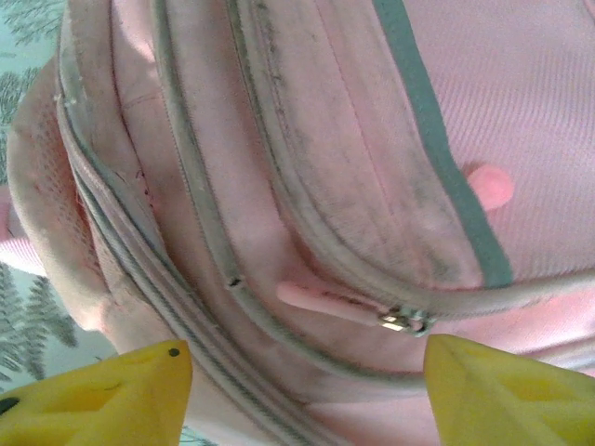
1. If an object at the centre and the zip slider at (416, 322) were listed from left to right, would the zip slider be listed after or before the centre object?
after
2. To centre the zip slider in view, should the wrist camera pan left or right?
right
